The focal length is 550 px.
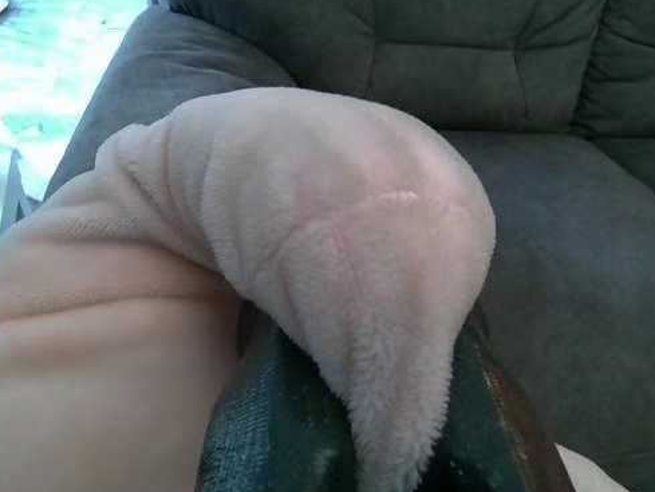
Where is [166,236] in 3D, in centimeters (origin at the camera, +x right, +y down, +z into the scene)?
(-3.0, -0.2, 10.0)

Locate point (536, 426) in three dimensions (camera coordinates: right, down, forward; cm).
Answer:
(2.3, 2.0, 6.1)

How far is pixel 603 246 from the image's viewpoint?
63.3cm

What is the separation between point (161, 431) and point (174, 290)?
26 millimetres

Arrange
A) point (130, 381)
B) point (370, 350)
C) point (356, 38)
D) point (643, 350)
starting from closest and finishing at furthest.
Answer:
point (370, 350) → point (130, 381) → point (643, 350) → point (356, 38)

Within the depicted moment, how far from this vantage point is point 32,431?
0.287 ft

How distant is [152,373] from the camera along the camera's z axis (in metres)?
0.098

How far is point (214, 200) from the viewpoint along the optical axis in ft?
0.252

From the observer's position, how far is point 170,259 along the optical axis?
0.105 m

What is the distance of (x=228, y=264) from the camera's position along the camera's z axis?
7.4 cm

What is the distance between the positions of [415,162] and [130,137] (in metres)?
0.068

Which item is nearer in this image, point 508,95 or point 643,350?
point 643,350

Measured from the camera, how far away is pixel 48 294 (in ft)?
0.333

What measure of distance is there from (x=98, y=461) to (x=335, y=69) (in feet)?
2.409

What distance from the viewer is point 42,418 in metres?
0.089

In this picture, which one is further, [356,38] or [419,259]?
[356,38]

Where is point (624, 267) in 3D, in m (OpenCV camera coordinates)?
(0.332, 0.024, 0.610)

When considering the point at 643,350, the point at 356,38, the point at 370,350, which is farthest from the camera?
the point at 356,38

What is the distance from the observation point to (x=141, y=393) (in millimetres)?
96

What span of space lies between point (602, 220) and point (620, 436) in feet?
0.885

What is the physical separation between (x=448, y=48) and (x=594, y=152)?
0.297 meters

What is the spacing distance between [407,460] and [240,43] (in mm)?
734

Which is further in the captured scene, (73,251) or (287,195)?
(73,251)
